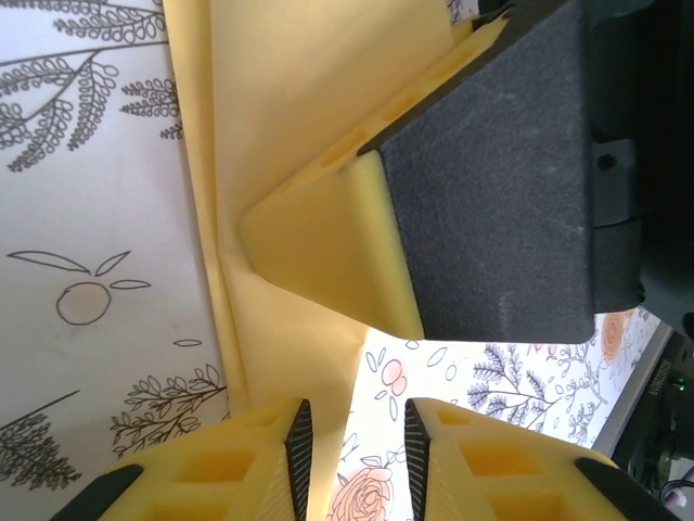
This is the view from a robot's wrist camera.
Between the spot at pixel [316, 422] and the spot at pixel [468, 317], the more distant from the lens is the spot at pixel [316, 422].
From where the picture was taken, the spot at pixel [483, 47] is about 2.5 inches away.
Going straight from the spot at pixel [285, 70] to the spot at pixel [316, 422] covers 3.3 inches.
Seen from the camera, the spot at pixel [285, 70] lies at a depth of 3.3 inches.
In camera coordinates, the spot at pixel [98, 300] has a depth of 3.1 inches.
